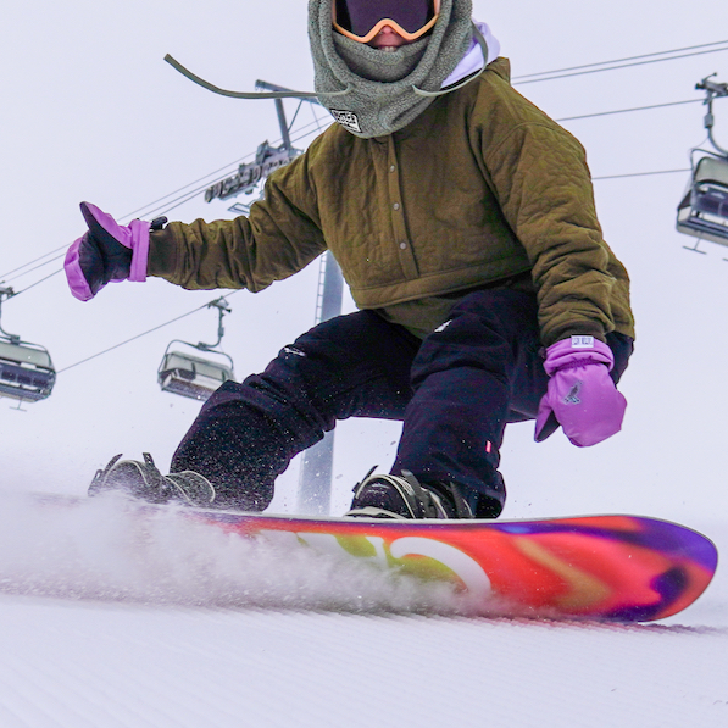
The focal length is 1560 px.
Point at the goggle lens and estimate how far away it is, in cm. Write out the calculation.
Location: (384, 9)
Endpoints: (333, 14), (434, 5)
Span in pixels = sqrt((434 - 333)^2 + (14 - 5)^2) = 101 px
Physical span ≈ 19.1 cm
Distance from the camera = focal length * physical span / span in pixels = 1560 * 19.1 / 101 = 295.0 cm
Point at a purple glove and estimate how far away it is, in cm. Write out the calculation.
Location: (581, 393)
Endpoints: (579, 335), (581, 445)
Span in pixels = sqrt((581 - 579)^2 + (445 - 335)^2) = 110 px
Physical span ≈ 18.4 cm
Distance from the camera = focal length * physical span / span in pixels = 1560 * 18.4 / 110 = 260.9 cm
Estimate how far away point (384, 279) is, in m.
2.956
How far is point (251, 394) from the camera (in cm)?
285.2
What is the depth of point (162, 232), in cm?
314.0
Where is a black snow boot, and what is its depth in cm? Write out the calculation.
Location: (407, 498)
Endpoints: (354, 495), (468, 501)
Span in pixels = sqrt((468 - 354)^2 + (501 - 495)^2) = 114 px
Physical span ≈ 18.2 cm
Distance from the camera = focal length * physical span / span in pixels = 1560 * 18.2 / 114 = 249.1 cm
